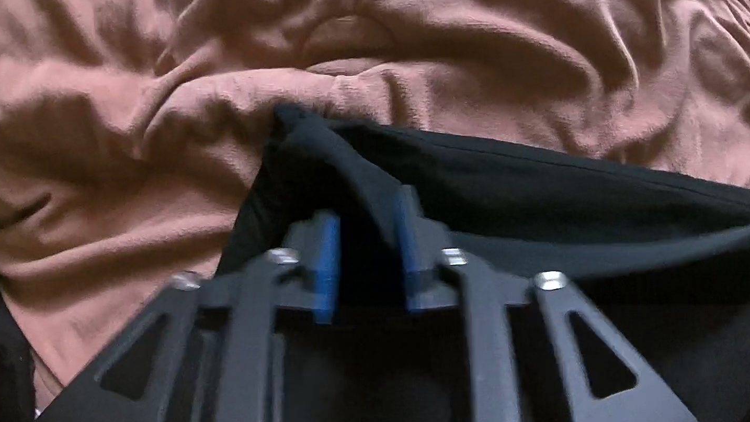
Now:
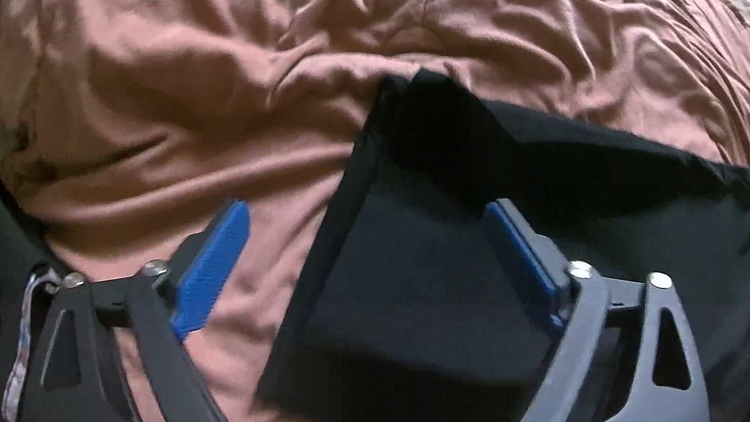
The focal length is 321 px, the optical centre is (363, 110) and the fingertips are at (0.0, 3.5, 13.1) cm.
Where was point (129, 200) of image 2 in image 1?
[34, 262]
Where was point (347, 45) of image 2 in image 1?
[245, 54]
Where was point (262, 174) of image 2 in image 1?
[133, 248]
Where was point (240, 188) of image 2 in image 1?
[115, 262]
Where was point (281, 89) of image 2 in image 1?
[149, 134]
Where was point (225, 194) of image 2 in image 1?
[103, 266]
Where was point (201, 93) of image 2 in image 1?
[68, 145]
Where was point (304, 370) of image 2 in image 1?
out of view
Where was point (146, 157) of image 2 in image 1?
[38, 218]
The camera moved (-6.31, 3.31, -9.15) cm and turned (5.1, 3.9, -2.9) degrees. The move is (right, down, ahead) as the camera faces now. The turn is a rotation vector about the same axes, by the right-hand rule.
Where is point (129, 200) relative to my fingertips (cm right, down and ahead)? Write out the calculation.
Match in image 1: (34, 262)
Lens distortion: too large to triangulate
Depth: about 17.2 cm
Right of the camera: about -16.2 cm
Down from the camera: about 6.2 cm
From the fingertips = (right, down, depth) - fingertips = (-16.2, 6.2, 17.2) - (0.0, 3.5, 13.1) = (-16.2, 2.7, 4.1) cm
Between the fingers? no
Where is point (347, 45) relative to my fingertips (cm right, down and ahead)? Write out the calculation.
Match in image 1: (245, 54)
Lens distortion: small
Corrected for the turn = (245, 54) rotated by (-5.1, -3.9, 2.9) degrees = (224, 75)
Disparity in x = 224 - 347 = -123 px
Pixels from centre = 224 - 363 = -139 px
Depth = (focal length * move right - pixels from centre * move ahead) / disparity = (321 * (-6.31) - (-139) * (-9.15)) / (-123) = (-2025.51 - 1271.85) / (-123) = -3297.36 / (-123) = 26.8 cm
Right of the camera = (x - centre x) * depth / focal length = (347 - 363) * 26.8 / 321 = -1.3 cm
Down from the camera = (y - centre y) * depth / focal length = (45 - 110) * 26.8 / 321 = -5.4 cm
From the fingertips = (right, down, depth) - fingertips = (-1.3, -5.4, 26.8) - (0.0, 3.5, 13.1) = (-1.3, -8.9, 13.7) cm
Between the fingers? no
